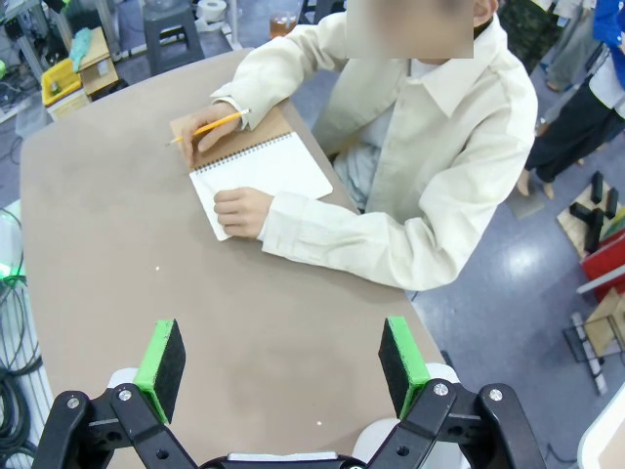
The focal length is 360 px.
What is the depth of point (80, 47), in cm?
140.7
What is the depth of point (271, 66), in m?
0.619
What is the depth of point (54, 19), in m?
1.352
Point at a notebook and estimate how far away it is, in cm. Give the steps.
Pixel: (270, 160)
Opposite edges: (199, 198), (306, 148)
Size in the image = sqrt((306 - 199)^2 + (198 - 148)^2) = 118 px
True size ≈ 21.0 cm
Depth = focal length * true size / size in the image = 360 * 21.0 / 118 = 64.1 cm
